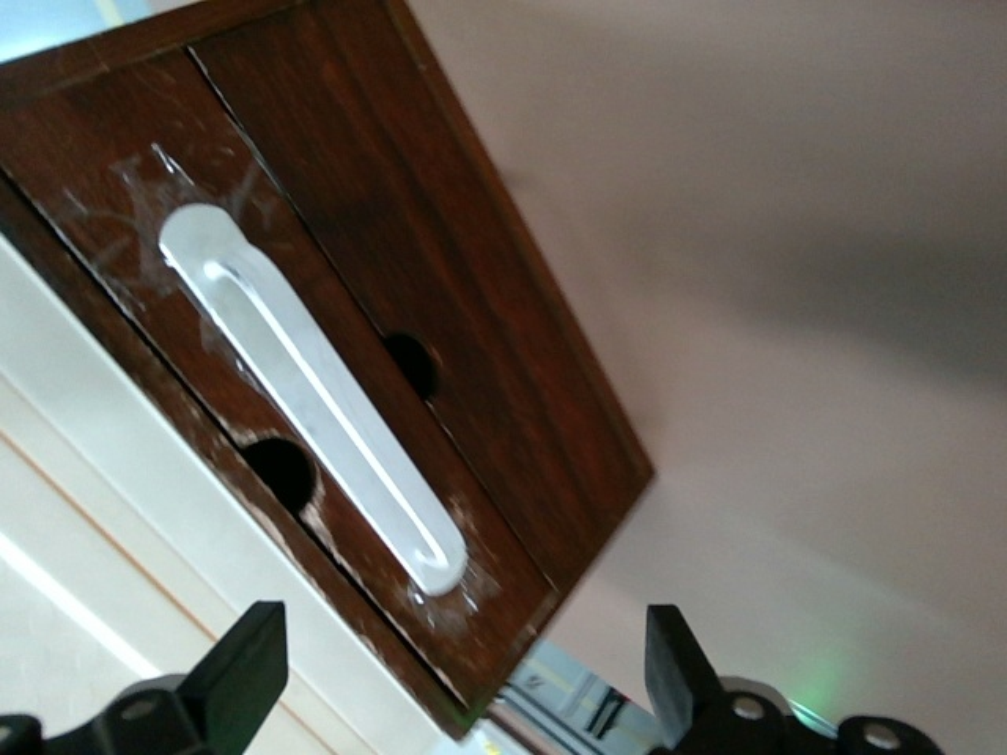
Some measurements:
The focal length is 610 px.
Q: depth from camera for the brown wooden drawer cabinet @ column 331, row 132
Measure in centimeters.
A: 29 cm
